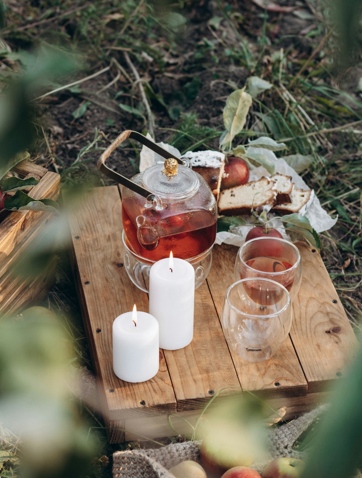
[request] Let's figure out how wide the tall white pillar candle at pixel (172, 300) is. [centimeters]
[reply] 5.3 centimeters
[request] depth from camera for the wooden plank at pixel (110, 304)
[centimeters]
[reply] 104.2 centimeters
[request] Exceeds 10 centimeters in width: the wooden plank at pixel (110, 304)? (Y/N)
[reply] N
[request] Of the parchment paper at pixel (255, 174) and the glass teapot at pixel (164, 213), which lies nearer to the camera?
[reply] the glass teapot
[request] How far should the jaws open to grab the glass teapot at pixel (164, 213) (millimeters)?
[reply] 118 millimeters
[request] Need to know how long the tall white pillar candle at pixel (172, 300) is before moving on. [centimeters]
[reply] 11.6 centimeters
